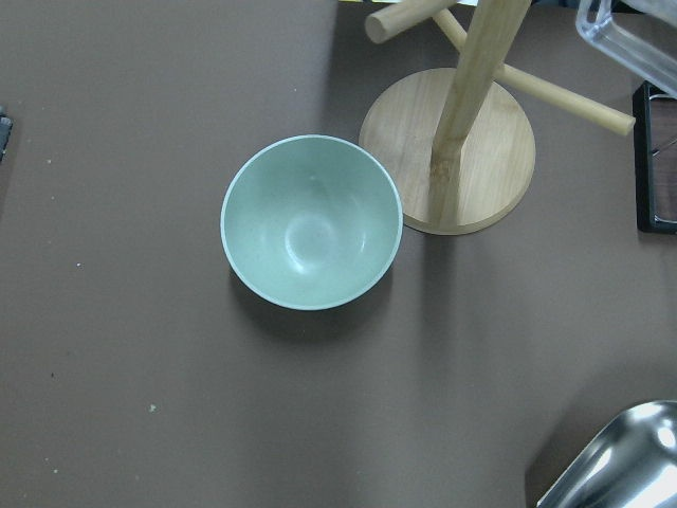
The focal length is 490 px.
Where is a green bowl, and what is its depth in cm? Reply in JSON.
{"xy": [311, 212], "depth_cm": 41.1}
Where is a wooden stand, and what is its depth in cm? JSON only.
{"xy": [455, 147], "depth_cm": 39.1}
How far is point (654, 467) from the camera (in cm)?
35.0
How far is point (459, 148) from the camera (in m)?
0.399
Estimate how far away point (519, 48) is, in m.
0.451
